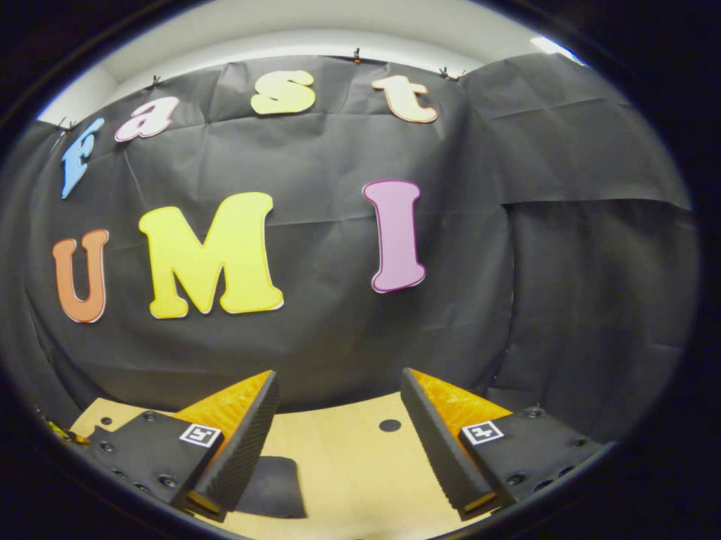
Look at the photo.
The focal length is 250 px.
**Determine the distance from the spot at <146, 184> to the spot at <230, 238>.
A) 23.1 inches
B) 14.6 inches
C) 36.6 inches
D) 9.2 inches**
B

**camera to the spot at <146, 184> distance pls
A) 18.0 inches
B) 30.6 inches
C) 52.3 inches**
A

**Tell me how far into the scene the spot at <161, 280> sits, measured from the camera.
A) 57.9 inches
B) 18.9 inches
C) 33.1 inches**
B

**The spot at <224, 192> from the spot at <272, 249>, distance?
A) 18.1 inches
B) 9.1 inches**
B

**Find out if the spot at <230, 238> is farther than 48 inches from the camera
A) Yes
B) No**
B

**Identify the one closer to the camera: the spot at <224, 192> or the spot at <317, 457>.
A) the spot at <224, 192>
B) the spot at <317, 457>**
B

